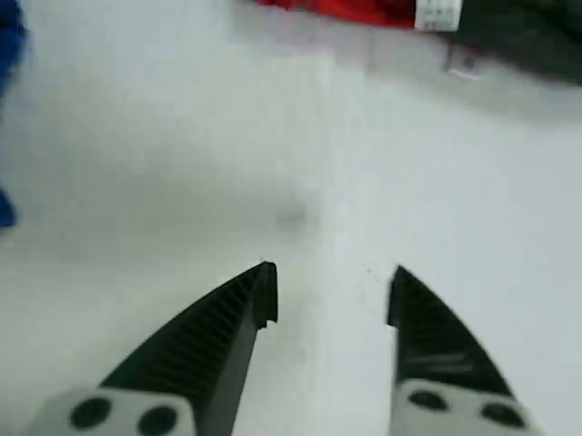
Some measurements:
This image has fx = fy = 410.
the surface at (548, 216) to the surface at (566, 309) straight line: 42 millimeters
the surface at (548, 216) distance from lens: 167 millimeters
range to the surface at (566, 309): 174 millimeters
